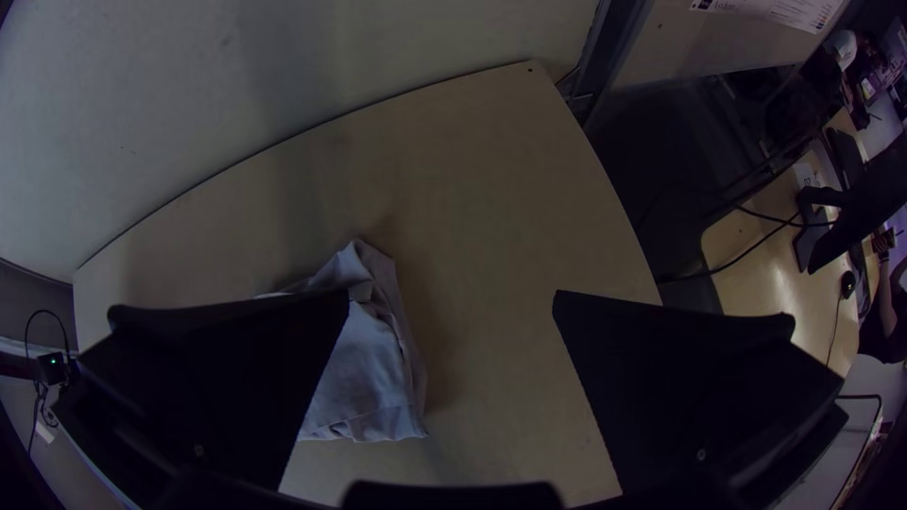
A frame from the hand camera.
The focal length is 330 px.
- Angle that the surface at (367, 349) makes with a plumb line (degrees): 83
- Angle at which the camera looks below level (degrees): 79
